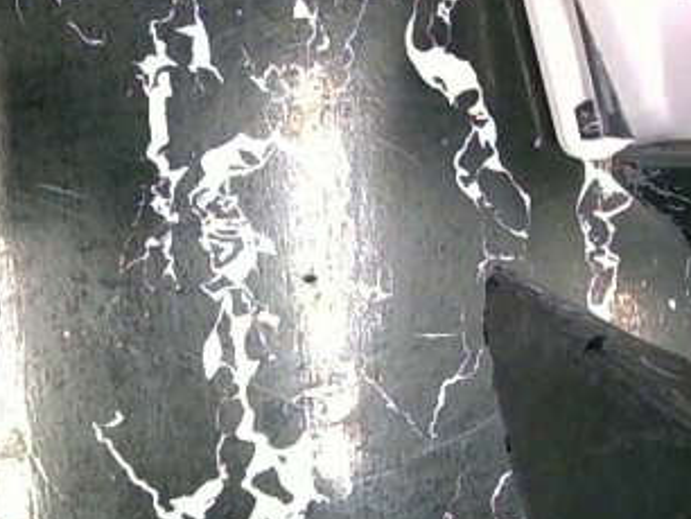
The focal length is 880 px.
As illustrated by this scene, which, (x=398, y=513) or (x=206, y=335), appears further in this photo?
(x=398, y=513)

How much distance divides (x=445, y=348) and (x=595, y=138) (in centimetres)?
9.2

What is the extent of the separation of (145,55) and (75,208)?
5.6 cm

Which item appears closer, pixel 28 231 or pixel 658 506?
pixel 658 506

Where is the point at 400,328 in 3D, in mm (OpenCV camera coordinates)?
(19, 24, 325)

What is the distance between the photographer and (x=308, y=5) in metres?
0.290

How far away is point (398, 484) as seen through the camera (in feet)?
1.110

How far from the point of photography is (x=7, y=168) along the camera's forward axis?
0.274 metres

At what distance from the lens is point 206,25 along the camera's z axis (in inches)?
11.11

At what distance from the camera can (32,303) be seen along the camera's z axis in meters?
0.286

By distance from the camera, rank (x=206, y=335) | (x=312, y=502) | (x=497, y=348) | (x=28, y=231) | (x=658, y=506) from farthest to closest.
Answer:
(x=312, y=502) > (x=206, y=335) > (x=28, y=231) > (x=497, y=348) > (x=658, y=506)

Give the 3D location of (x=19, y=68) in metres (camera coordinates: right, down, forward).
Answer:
(-0.104, -0.061, 0.268)

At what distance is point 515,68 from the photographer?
316 mm

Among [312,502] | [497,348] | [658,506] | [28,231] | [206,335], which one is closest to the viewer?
[658,506]

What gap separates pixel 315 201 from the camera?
1.003 feet

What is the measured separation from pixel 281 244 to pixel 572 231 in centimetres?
11.0

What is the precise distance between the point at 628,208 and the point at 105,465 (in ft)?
0.695

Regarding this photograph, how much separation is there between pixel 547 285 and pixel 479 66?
8.6cm

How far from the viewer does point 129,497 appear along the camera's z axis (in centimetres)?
31.0

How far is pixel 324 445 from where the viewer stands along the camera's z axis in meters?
0.327

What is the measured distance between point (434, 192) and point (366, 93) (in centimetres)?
4.4

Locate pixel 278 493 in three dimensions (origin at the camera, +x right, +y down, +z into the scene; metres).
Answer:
(-0.025, 0.084, 0.326)
